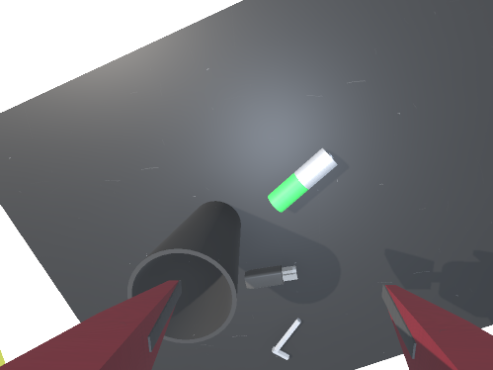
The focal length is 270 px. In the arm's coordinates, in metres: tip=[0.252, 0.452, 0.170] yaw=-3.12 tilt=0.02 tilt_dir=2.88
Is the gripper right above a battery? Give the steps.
Battery: at (301, 180)
Where the gripper would land: (278, 170)
Gap right in the image ≈ 0.021 m
Gap up in the image ≈ -0.003 m
Image right, in the arm's axes = (cos(yaw), sin(yaw)) = (cos(-3.12), sin(-3.12)) = (-1.000, -0.022)
Image up, in the arm's axes = (-sin(yaw), cos(yaw)) = (0.022, -1.000)
Move = gap right * image right + gap up * image up = 0.021 * (-1.000, -0.022) + (-0.003) * (0.022, -1.000) = (-0.021, 0.003) m
Target = tip + move = (0.252, 0.452) + (-0.021, 0.003) = (0.231, 0.455) m
Distance to move = sqrt((-0.021)^2 + 0.003^2) = 0.021 m
Lined up (within 0.02 m)? 0.021 >= 0.02, so no
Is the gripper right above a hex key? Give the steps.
Hex key: at (284, 339)
Where the gripper would land: (278, 170)
Gap right in the image ≈ 0.008 m
Gap up in the image ≈ -0.194 m
Image right, in the arm's axes = (cos(yaw), sin(yaw)) = (cos(-3.12), sin(-3.12)) = (-1.000, -0.022)
Image up, in the arm's axes = (-sin(yaw), cos(yaw)) = (0.022, -1.000)
Move = gap right * image right + gap up * image up = 0.008 * (-1.000, -0.022) + (-0.194) * (0.022, -1.000) = (-0.012, 0.194) m
Target = tip + move = (0.252, 0.452) + (-0.012, 0.194) = (0.240, 0.646) m
Distance to move = sqrt((-0.012)^2 + 0.194^2) = 0.194 m
Lined up (within 0.02 m)? 0.194 >= 0.02, so no
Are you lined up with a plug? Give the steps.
Plug: at (270, 276)
Where the gripper would land: (278, 170)
Gap right in the image ≈ -0.007 m
Gap up in the image ≈ -0.109 m
Image right, in the arm's axes = (cos(yaw), sin(yaw)) = (cos(-3.12), sin(-3.12)) = (-1.000, -0.022)
Image up, in the arm's axes = (-sin(yaw), cos(yaw)) = (0.022, -1.000)
Move = gap right * image right + gap up * image up = -0.007 * (-1.000, -0.022) + (-0.109) * (0.022, -1.000) = (0.005, 0.109) m
Target = tip + move = (0.252, 0.452) + (0.005, 0.109) = (0.257, 0.561) m
Distance to move = sqrt(0.005^2 + 0.109^2) = 0.109 m
Lined up (within 0.02 m)? 0.109 >= 0.02, so no
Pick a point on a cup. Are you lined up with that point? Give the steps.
Cup: at (196, 274)
Where the gripper would land: (278, 170)
Gap right in the image ≈ -0.072 m
Gap up in the image ≈ -0.082 m
Image right, in the arm's axes = (cos(yaw), sin(yaw)) = (cos(-3.12), sin(-3.12)) = (-1.000, -0.022)
Image up, in the arm's axes = (-sin(yaw), cos(yaw)) = (0.022, -1.000)
Move = gap right * image right + gap up * image up = -0.072 * (-1.000, -0.022) + (-0.082) * (0.022, -1.000) = (0.070, 0.084) m
Target = tip + move = (0.252, 0.452) + (0.070, 0.084) = (0.322, 0.536) m
Distance to move = sqrt(0.070^2 + 0.084^2) = 0.109 m
Lined up (within 0.02 m)? 0.109 >= 0.02, so no
